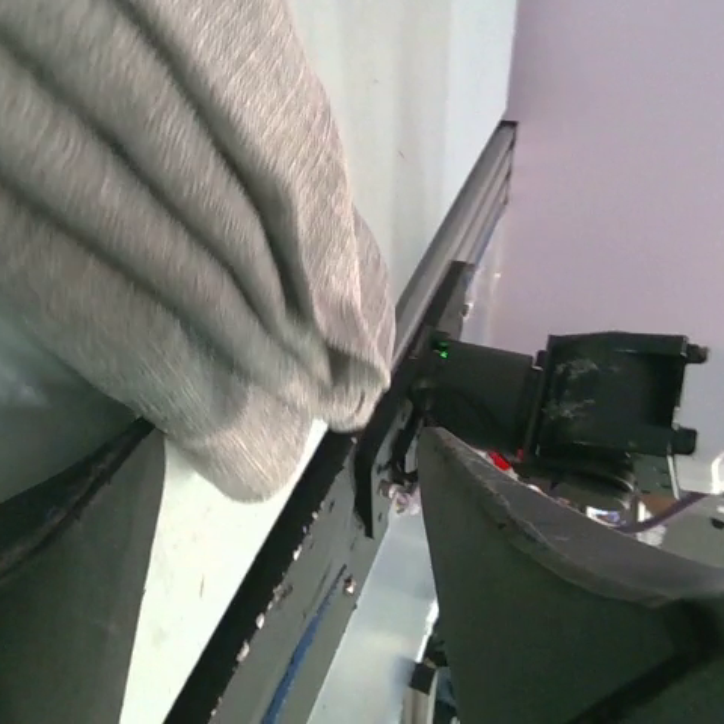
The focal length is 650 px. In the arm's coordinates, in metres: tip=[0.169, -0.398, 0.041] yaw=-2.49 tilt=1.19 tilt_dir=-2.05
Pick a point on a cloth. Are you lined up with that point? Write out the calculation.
Cloth: at (92, 136)
Going straight down, the gripper lands at: (241, 430)
Offset right in the image ≈ -0.033 m
Offset up in the image ≈ 0.070 m
Image right, in the arm's axes = (cos(yaw), sin(yaw)) = (cos(-2.49), sin(-2.49)) = (-0.795, -0.606)
Image up, in the arm's axes = (-sin(yaw), cos(yaw)) = (0.606, -0.795)
Move = offset right * image right + offset up * image up = -0.033 * (-0.795, -0.606) + 0.070 * (0.606, -0.795) = (0.069, -0.036) m
Goal = tip + move = (0.169, -0.398) + (0.069, -0.036) = (0.238, -0.434) m
Distance to move = sqrt(0.069^2 + (-0.036)^2) = 0.078 m
Lined up (within 0.02 m)? 0.078 >= 0.02, so no
